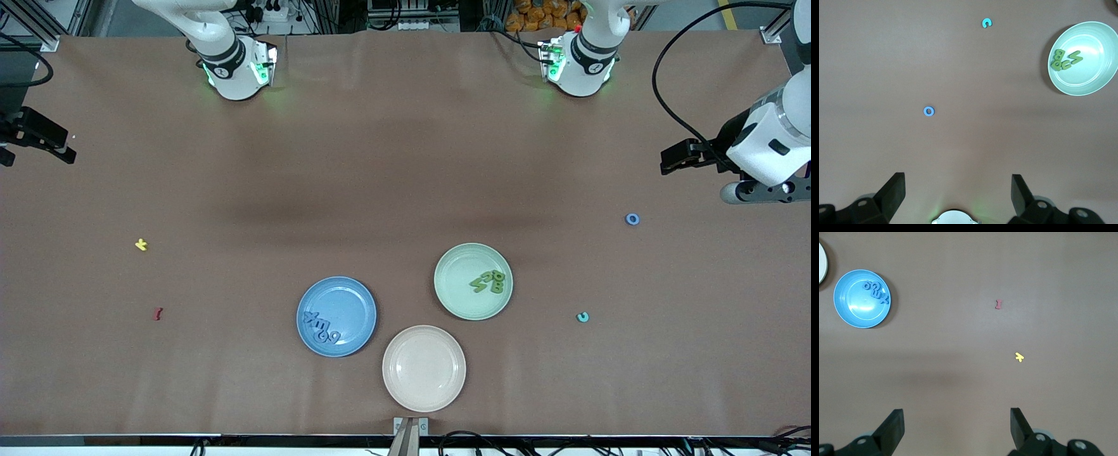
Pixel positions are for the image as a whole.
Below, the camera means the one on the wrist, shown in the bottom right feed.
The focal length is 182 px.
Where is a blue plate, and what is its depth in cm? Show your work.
Position in the image: (856, 306)
Opposite edges: (862, 269), (862, 328)
Apparent size = 328 - 269 = 59 px
Real size ≈ 20.3 cm
Distance from the camera = focal length · real size / apparent size = 182 · 20.3 / 59 = 62.6 cm
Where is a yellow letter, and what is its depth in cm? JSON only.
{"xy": [1018, 356], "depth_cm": 65.1}
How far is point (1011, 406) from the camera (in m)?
0.668
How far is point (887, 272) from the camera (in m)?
0.634
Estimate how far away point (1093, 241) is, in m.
0.614
